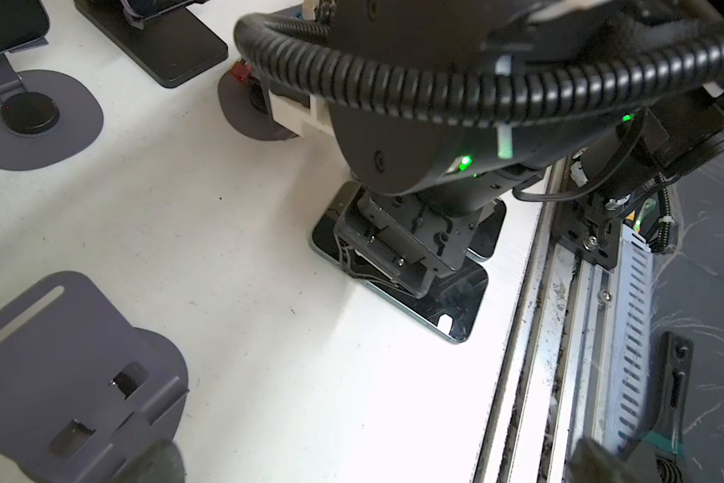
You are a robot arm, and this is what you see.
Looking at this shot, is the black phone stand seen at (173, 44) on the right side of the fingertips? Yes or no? no
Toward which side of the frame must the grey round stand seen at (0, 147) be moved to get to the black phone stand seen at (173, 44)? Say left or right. right
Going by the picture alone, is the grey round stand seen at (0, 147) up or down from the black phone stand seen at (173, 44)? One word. down
